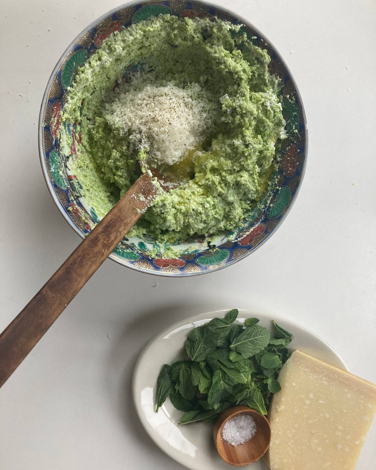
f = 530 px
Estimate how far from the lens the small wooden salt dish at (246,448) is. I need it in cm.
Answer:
Close to 54.1 centimeters.
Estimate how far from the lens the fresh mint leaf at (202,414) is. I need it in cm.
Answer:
Close to 53.7 centimeters.
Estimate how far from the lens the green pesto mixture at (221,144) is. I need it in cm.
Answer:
Close to 49.8 centimeters.
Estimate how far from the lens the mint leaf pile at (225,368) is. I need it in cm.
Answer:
Close to 52.8 centimeters.
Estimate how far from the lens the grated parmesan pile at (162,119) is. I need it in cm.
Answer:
Close to 48.1 centimeters.
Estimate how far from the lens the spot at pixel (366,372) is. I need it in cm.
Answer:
Close to 58.5 centimeters.
